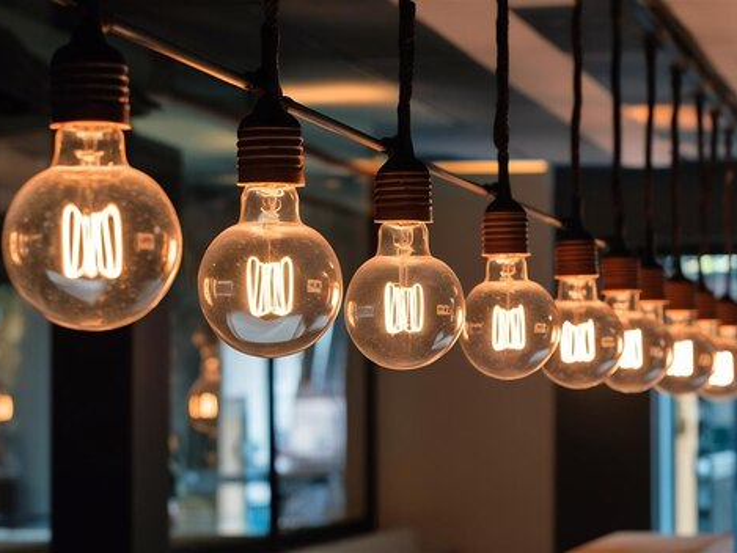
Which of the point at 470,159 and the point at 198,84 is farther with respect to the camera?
the point at 470,159

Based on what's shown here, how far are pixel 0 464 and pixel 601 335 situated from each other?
7.77ft

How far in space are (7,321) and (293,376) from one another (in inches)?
109

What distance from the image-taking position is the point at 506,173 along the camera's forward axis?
3.01 meters

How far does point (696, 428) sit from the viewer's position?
34.2 ft

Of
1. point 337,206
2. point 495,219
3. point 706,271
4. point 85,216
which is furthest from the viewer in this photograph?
point 706,271

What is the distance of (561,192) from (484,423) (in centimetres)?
126

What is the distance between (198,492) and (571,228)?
125 inches

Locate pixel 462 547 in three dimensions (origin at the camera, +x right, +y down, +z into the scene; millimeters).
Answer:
(486, 1397, 9141)

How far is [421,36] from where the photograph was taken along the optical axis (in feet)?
18.8

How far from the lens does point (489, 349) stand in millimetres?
2650

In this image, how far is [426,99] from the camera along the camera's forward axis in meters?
7.09

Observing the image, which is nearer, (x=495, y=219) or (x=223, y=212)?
(x=495, y=219)

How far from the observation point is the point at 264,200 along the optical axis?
1891 mm

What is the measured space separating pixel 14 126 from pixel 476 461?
181 inches

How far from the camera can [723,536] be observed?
6.27m

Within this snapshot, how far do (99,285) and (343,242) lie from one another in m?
6.88

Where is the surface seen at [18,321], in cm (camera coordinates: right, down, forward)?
(-101, 13, 514)

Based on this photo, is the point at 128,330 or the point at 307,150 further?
the point at 307,150

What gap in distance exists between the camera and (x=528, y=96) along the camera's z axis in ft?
22.9

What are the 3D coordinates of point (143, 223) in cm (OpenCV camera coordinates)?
(-19, -4, 148)

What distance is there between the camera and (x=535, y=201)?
914 cm

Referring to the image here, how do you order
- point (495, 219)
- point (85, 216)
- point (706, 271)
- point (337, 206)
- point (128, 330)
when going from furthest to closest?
point (706, 271)
point (337, 206)
point (128, 330)
point (495, 219)
point (85, 216)
